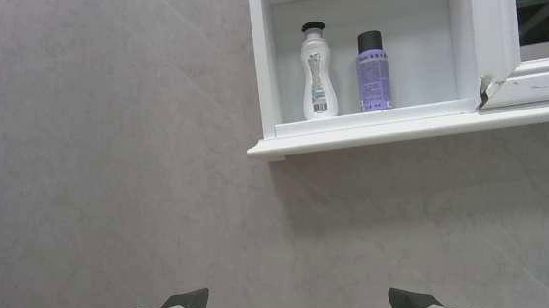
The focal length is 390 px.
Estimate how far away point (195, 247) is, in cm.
67.7
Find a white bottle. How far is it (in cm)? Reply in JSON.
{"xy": [318, 85], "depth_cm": 55.4}
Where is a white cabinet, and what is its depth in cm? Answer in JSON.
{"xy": [357, 134], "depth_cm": 49.8}
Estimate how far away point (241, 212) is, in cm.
65.6
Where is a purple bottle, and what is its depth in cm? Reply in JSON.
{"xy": [374, 70], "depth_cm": 54.5}
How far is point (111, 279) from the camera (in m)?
0.713
